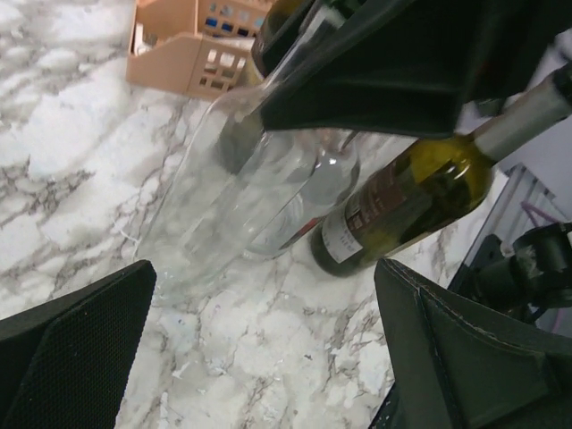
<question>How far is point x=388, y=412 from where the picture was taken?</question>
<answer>approximately 40.6 cm</answer>
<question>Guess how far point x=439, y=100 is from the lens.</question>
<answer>approximately 15.2 cm</answer>
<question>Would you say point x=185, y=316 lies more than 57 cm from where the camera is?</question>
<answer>no</answer>
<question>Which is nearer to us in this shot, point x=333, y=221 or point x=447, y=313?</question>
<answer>point x=447, y=313</answer>
